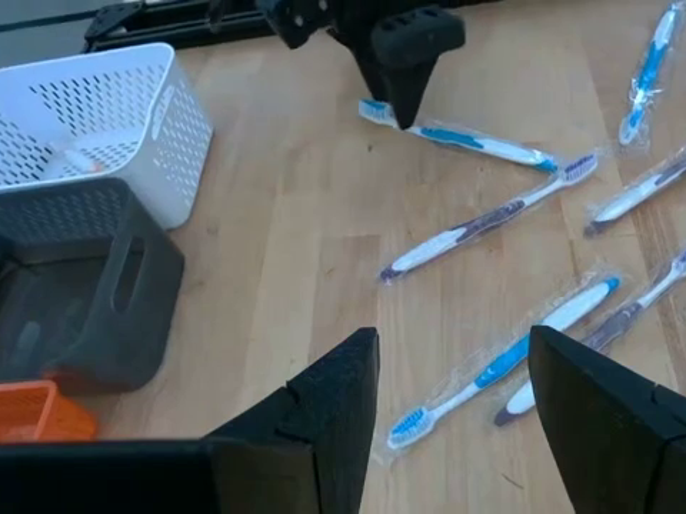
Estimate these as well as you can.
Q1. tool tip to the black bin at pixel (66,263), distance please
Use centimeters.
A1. 42.6

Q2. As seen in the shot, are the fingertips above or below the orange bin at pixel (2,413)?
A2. Above

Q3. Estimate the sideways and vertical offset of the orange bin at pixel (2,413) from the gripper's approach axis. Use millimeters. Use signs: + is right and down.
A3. -283, 145

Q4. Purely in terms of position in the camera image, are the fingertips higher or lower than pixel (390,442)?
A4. Higher

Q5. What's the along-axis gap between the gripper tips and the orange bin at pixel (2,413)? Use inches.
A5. 6.1

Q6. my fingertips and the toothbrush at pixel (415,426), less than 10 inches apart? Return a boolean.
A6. True

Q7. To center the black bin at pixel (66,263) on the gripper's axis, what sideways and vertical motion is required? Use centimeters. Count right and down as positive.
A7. -31.1, 8.3

